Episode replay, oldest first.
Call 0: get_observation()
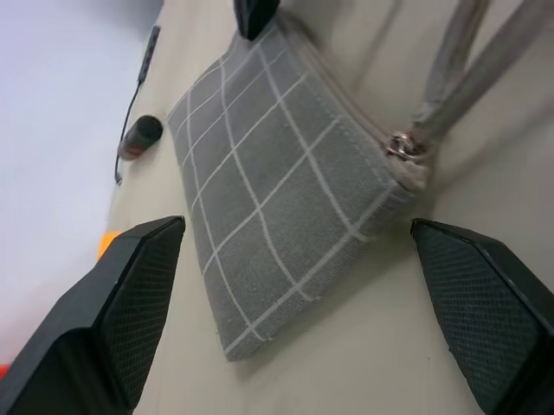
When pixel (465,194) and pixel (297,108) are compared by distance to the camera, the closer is pixel (465,194).
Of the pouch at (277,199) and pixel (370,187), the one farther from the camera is the pouch at (277,199).
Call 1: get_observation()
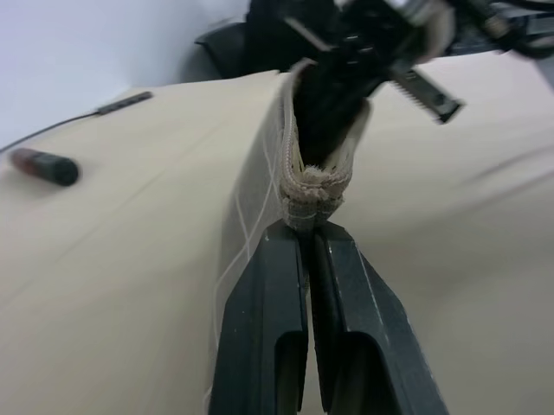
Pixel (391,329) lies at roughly 6.0 cm from the camera.
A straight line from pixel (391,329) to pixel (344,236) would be 2.6 cm long.
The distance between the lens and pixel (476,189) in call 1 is 27.4 cm.
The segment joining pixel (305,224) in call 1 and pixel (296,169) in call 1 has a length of 1.5 cm.
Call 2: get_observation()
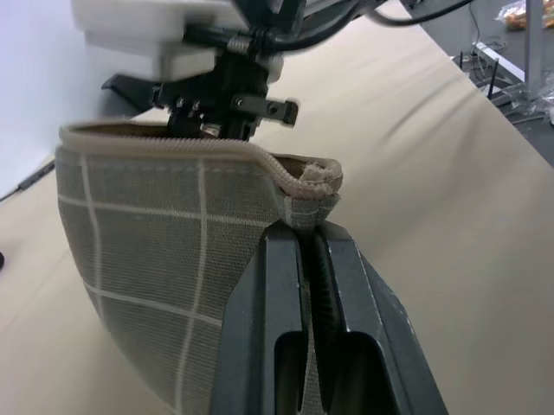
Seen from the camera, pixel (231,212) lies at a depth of 11.1 cm.
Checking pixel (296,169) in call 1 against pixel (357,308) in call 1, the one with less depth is pixel (357,308) in call 1.
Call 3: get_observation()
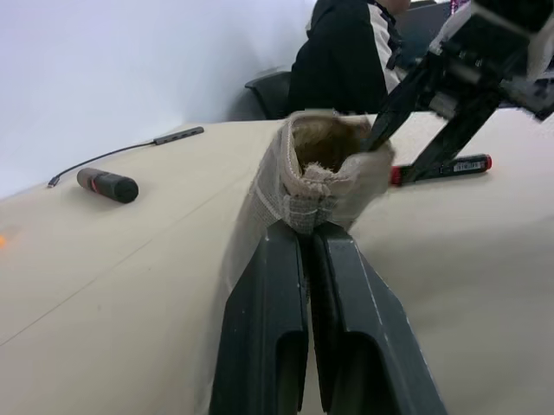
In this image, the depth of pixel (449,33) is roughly 17.6 cm.
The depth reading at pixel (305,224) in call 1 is 8.5 cm.
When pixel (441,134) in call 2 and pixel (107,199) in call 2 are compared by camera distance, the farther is pixel (441,134) in call 2.
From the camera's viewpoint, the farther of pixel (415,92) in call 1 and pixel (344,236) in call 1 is pixel (415,92) in call 1.
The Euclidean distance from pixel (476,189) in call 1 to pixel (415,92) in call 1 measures 14.0 cm.
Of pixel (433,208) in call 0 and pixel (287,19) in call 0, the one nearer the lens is pixel (433,208) in call 0.
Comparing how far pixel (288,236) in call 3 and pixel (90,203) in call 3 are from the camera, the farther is pixel (90,203) in call 3.
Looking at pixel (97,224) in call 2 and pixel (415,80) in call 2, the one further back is pixel (415,80) in call 2.
